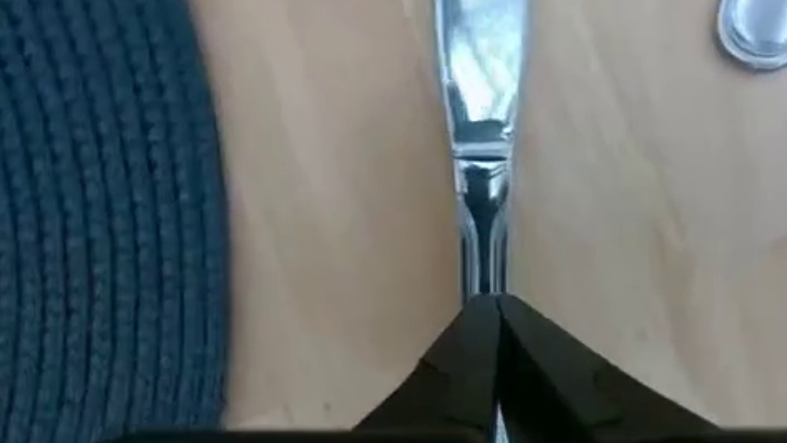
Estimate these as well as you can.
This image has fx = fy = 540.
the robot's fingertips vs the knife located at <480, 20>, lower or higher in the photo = lower
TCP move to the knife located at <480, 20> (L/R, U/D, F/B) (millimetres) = left: 3, up: 56 and forward: 23
